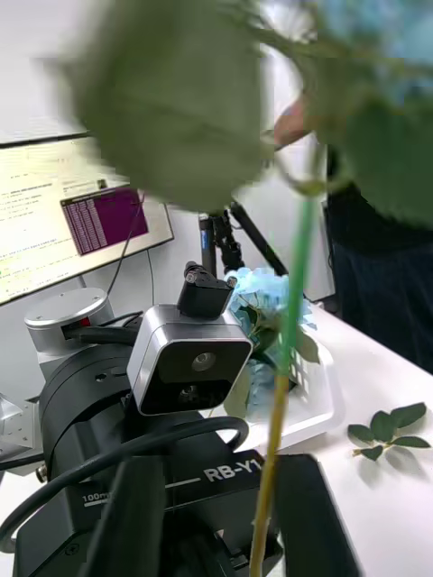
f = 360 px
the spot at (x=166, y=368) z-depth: 0.135m
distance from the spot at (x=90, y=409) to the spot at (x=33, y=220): 1.590m
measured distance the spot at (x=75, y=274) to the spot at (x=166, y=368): 1.751m
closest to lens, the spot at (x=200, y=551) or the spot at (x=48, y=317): the spot at (x=200, y=551)
